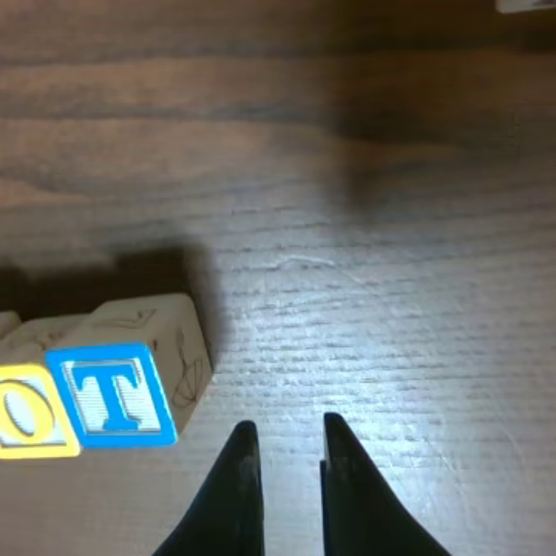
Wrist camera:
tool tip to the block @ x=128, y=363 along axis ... 3.0 centimeters.
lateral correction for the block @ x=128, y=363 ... Left.
